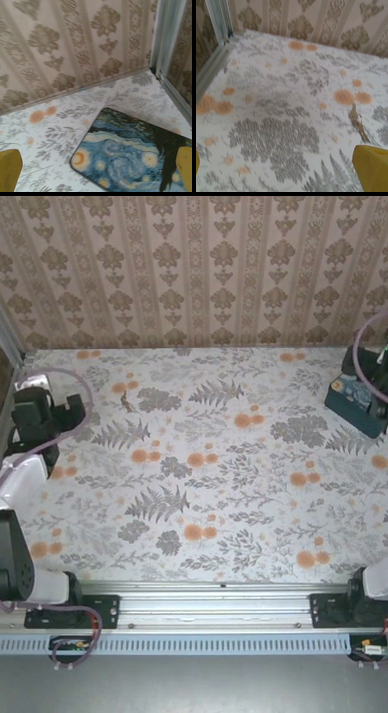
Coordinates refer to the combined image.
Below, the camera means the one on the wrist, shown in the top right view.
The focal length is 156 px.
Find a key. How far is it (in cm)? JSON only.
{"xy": [358, 126], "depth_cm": 28.5}
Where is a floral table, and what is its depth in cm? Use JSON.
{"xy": [275, 140], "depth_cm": 26.6}
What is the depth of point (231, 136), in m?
0.268
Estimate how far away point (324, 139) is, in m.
0.269
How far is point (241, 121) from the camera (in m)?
0.285
